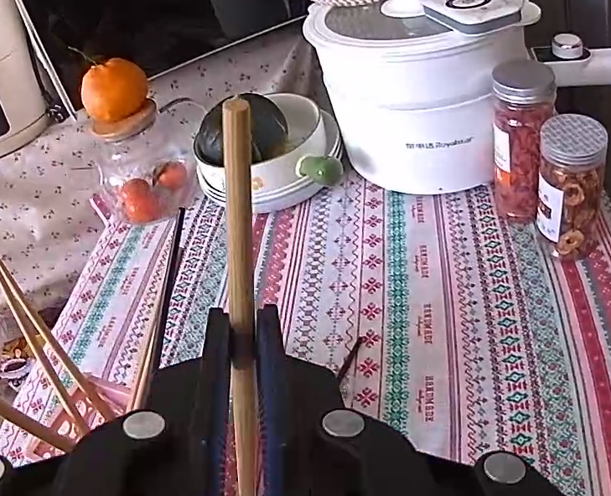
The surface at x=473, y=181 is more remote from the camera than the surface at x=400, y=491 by 436mm.
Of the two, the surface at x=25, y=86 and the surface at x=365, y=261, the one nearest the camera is the surface at x=365, y=261.
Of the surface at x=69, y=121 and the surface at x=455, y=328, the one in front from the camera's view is the surface at x=455, y=328.
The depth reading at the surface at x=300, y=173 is 541mm.
